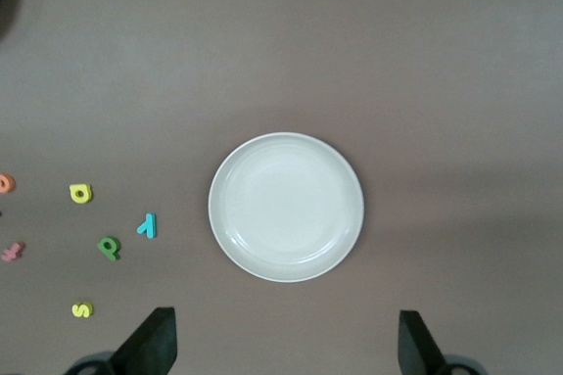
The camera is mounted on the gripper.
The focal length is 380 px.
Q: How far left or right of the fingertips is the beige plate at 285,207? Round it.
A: 3 centimeters left, roughly.
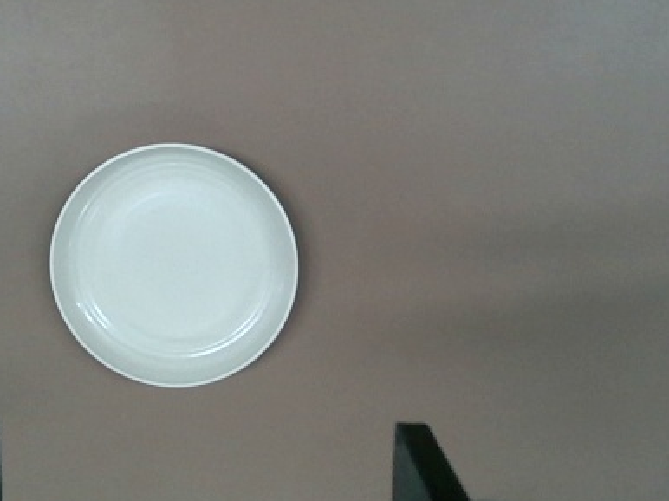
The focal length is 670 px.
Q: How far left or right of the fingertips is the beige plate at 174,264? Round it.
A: 5 centimeters left, roughly.
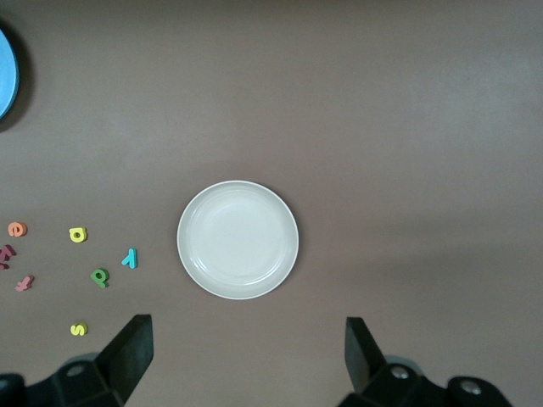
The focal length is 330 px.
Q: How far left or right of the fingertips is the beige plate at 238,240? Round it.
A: 4 centimeters left, roughly.
